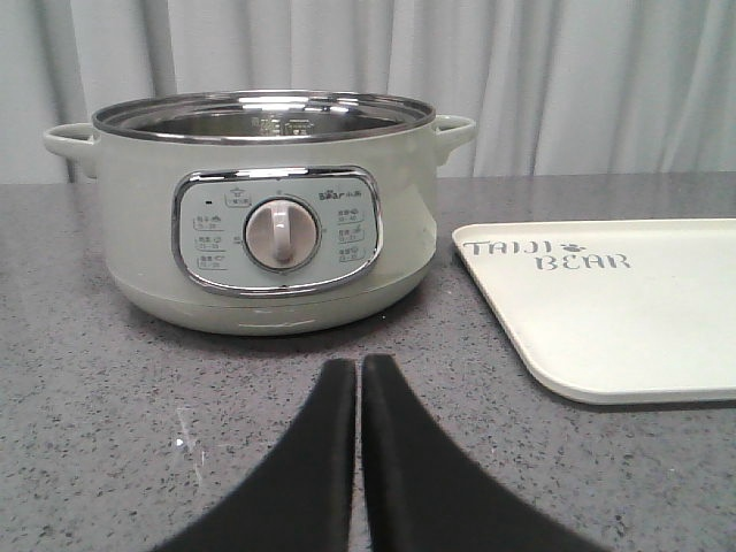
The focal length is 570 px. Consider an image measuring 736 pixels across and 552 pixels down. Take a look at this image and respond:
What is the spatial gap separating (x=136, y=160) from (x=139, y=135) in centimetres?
1.5

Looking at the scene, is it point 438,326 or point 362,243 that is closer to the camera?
point 362,243

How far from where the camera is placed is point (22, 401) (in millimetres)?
317

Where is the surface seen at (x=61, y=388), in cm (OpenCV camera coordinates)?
(-16.8, 7.9, 32.8)

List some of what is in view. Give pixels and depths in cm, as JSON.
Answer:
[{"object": "pale-green round electric cooker", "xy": [139, 230], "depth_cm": 33.9}, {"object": "large cream rectangular plastic tray", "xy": [621, 312], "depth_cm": 39.8}]

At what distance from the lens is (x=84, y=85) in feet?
2.321

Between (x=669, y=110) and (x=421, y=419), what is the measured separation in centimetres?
83.7

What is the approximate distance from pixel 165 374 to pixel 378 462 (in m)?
0.285

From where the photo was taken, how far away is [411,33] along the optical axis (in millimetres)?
708

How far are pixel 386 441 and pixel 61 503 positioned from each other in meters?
0.228

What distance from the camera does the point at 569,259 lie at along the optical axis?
0.490m

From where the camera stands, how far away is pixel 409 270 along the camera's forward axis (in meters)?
0.381

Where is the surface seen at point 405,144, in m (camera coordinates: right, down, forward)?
(0.031, -0.066, 0.350)

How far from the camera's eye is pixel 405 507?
2.61 inches

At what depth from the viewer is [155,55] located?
0.720 m

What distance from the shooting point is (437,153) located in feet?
1.333

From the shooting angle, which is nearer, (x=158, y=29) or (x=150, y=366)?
(x=150, y=366)

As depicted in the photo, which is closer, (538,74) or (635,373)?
(635,373)
